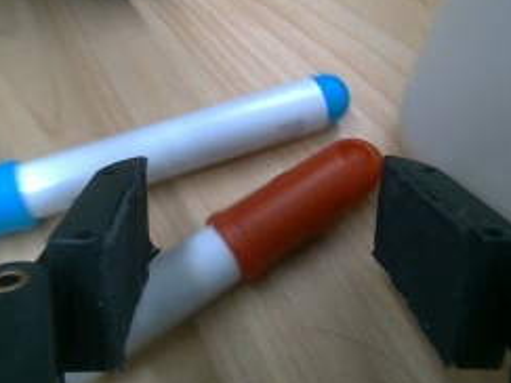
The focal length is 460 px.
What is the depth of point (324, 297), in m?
0.109
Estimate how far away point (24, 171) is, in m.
0.110
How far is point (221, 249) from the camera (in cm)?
10.1
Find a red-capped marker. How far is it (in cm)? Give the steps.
Pixel: (272, 222)
Endpoints: (227, 209), (264, 270)
Size in the image = √((264 - 227)² + (270 - 209)²) = 71 px
Actual size ≈ 1.6 cm
Depth = focal length · actual size / size in the image = 460 · 1.6 / 71 = 10.4 cm
